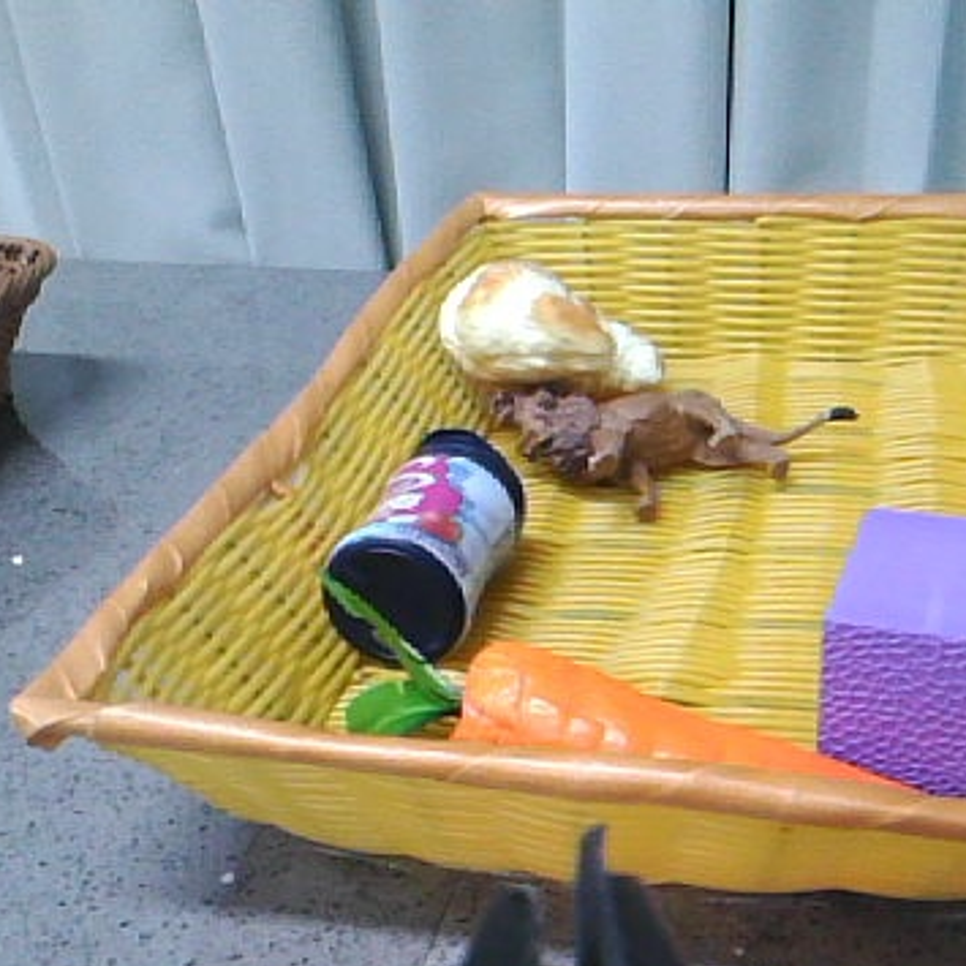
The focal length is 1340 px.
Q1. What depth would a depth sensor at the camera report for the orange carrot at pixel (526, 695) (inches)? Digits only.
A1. 13.5

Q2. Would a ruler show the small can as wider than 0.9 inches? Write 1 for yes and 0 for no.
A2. 1

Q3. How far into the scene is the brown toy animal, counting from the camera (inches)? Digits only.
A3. 19.5

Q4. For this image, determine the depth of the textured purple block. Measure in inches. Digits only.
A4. 12.6

